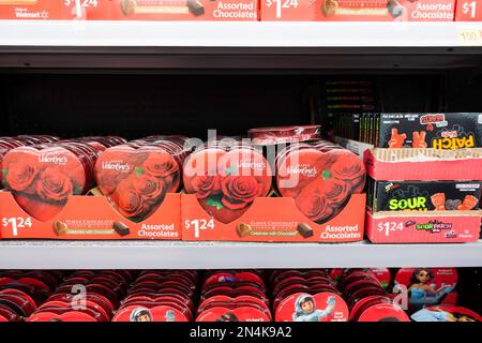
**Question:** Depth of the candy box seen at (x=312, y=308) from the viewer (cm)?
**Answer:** 83.6 cm.

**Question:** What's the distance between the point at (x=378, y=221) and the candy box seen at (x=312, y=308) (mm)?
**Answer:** 178 mm.

